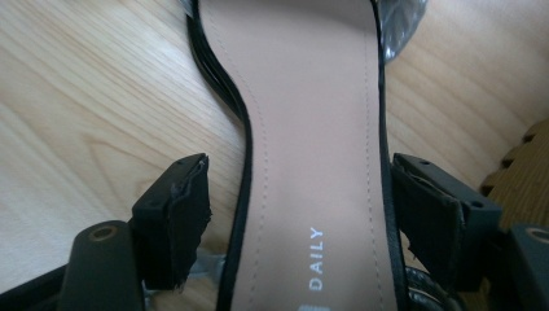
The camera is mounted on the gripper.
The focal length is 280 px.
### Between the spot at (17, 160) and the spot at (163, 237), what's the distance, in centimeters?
9.6 cm

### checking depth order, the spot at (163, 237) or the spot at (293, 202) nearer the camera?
The spot at (163, 237)

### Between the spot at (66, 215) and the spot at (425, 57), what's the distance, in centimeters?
17.7 cm

